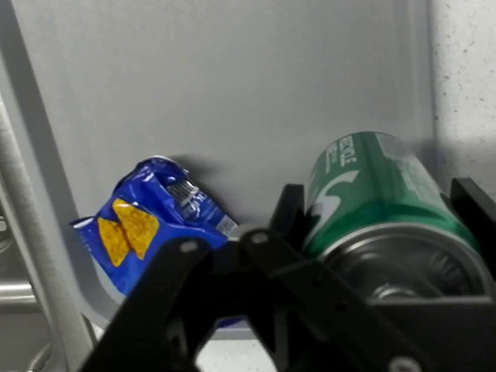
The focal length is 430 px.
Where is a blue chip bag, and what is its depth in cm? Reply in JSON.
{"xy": [157, 210], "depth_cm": 29.5}
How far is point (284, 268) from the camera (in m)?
0.100
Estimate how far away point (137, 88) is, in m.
0.316
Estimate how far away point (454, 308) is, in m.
0.092
